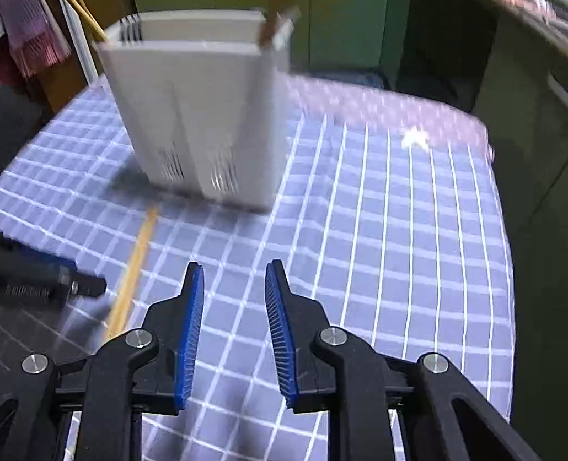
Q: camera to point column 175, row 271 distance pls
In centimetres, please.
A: 27.2 cm
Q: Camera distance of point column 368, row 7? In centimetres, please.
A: 141.4 cm
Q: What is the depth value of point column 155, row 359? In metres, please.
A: 0.077 m
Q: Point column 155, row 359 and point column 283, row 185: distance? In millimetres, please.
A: 265 mm
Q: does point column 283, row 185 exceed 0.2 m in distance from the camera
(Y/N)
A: Y
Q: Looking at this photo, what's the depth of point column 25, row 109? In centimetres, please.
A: 12.1 cm
